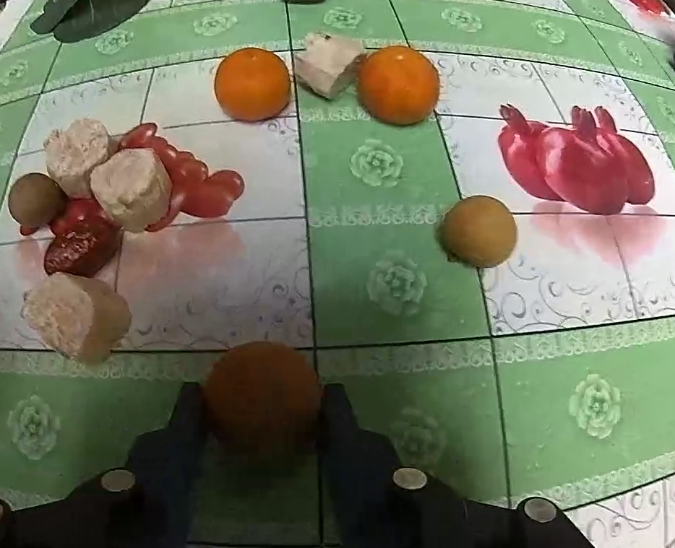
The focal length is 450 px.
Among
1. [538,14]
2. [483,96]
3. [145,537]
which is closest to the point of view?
[145,537]

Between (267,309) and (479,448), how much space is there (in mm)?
81

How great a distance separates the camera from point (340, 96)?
7.09 inches

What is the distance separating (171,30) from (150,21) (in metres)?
0.021

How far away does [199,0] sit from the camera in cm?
21.8

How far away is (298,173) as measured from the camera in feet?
0.533

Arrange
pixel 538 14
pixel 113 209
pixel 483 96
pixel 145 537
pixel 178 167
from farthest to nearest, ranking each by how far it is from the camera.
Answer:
pixel 538 14
pixel 483 96
pixel 178 167
pixel 113 209
pixel 145 537

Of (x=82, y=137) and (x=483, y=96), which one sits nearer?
(x=82, y=137)

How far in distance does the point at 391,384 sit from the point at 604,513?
0.092 metres

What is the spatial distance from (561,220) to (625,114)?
0.321ft

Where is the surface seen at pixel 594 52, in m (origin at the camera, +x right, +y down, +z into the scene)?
(0.163, -0.132, 0.215)

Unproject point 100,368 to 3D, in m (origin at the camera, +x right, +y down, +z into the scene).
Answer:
(-0.077, 0.032, 0.129)

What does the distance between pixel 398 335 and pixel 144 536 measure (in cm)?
9.7

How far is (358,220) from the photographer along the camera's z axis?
0.510 feet

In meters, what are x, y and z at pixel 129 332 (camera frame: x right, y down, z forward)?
(-0.069, 0.020, 0.135)

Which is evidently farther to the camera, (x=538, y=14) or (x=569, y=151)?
(x=538, y=14)

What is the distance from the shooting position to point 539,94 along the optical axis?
0.192 metres

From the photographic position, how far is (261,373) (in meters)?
0.107

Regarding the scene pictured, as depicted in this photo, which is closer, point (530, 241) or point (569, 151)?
point (530, 241)

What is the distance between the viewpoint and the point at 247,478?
0.118 meters

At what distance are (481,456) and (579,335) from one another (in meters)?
0.057

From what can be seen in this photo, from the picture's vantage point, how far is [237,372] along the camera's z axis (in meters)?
0.107

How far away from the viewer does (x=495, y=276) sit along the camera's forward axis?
149 millimetres
